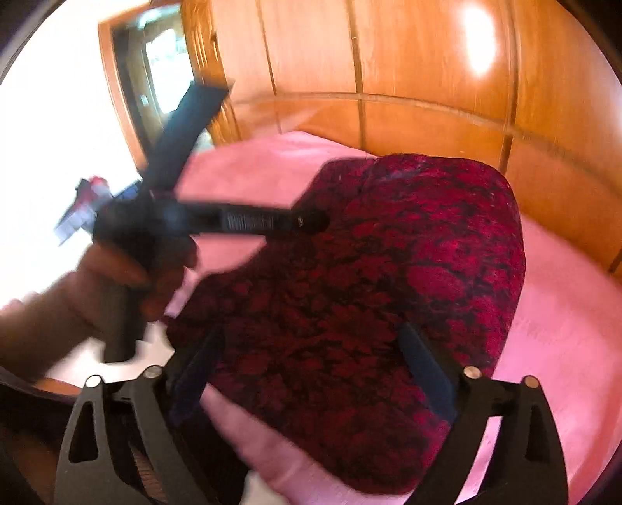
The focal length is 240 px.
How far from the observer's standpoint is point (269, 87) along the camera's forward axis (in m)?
0.642

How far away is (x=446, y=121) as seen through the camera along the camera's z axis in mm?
357

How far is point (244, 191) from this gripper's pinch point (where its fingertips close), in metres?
0.348

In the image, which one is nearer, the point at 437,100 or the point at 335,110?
the point at 437,100

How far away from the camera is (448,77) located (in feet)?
0.958

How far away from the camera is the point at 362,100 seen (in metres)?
0.464

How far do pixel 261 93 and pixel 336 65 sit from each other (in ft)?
1.173

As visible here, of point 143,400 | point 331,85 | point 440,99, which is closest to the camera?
point 143,400

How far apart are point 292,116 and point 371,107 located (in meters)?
0.291

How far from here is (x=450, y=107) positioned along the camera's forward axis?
0.332 meters

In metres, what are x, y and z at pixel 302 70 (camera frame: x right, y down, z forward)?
(-0.023, -0.521, 0.516)

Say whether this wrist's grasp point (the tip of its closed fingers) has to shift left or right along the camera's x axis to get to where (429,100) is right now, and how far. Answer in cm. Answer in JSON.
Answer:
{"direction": "right", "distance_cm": 23.3}

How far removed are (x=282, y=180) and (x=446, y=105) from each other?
1.171ft

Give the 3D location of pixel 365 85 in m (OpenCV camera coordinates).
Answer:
(0.125, -0.393, 0.430)

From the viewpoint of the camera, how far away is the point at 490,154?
32.5 centimetres

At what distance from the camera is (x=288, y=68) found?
0.538 metres

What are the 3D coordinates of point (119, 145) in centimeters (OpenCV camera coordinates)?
(-174.0, -104.2, 149.0)

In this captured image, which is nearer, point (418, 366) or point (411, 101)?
point (418, 366)

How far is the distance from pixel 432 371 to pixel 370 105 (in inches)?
21.92

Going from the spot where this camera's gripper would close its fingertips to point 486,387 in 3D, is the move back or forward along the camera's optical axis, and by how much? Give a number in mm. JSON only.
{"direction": "back", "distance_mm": 73}

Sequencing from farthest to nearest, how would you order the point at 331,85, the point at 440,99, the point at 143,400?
the point at 331,85 > the point at 440,99 > the point at 143,400

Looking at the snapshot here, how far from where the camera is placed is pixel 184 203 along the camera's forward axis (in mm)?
85

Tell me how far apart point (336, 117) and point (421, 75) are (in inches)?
10.52

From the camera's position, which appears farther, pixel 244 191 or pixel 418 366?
pixel 244 191

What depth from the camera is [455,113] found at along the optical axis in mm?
333

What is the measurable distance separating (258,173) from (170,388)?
1.537ft

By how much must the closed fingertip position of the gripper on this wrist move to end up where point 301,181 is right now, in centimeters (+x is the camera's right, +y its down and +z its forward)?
(-1.7, -17.3, 27.6)
